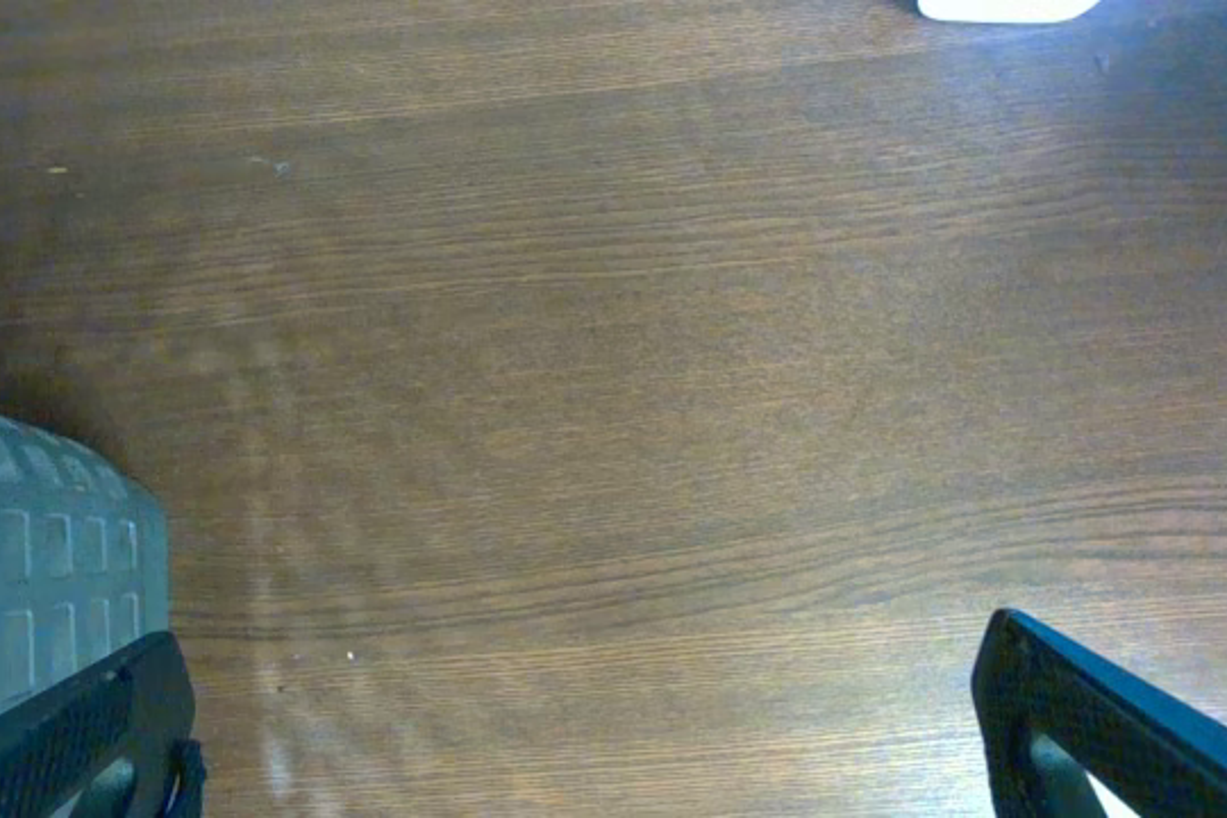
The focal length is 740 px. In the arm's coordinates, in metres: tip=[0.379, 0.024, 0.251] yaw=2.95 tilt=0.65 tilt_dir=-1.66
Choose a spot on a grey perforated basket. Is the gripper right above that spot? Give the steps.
Grey perforated basket: pixel (1, 537)
Spot straight below the gripper: (604, 586)
Gap right in the picture ≈ -0.195 m
Gap up in the picture ≈ 0.018 m
Picture right, in the arm's axes = (cos(yaw), sin(yaw)) = (cos(2.95), sin(2.95)) = (-0.982, 0.190)
Picture up, in the arm's axes = (-sin(yaw), cos(yaw)) = (-0.190, -0.982)
Move = gap right × picture right + gap up × picture up = -0.195 × (-0.982, 0.190) + 0.018 × (-0.190, -0.982) = (0.188, -0.055) m
Goal = tip + move = (0.379, 0.024) + (0.188, -0.055) = (0.567, -0.031) m
Distance to move = √(0.188² + (-0.055)²) = 0.196 m
Lined up (within 0.02 m)? 0.196 ≥ 0.02, so no
